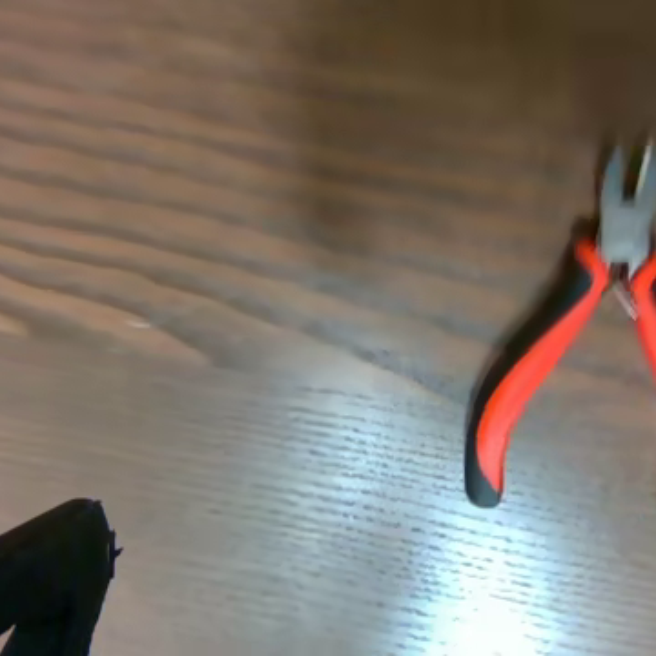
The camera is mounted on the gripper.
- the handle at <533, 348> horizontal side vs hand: right
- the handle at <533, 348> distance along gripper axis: 7.8 cm
